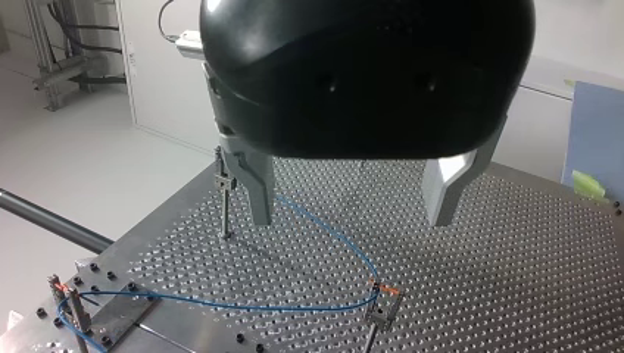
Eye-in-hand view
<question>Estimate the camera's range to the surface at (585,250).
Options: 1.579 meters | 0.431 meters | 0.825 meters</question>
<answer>0.825 meters</answer>
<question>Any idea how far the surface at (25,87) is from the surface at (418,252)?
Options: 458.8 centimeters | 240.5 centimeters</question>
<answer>240.5 centimeters</answer>
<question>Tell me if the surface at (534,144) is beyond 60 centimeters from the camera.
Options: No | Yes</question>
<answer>Yes</answer>
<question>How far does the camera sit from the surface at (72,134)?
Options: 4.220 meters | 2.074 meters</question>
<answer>2.074 meters</answer>
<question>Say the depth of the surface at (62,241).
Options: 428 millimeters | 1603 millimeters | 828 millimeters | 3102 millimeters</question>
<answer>1603 millimeters</answer>
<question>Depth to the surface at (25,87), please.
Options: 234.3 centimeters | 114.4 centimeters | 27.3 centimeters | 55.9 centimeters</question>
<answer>234.3 centimeters</answer>
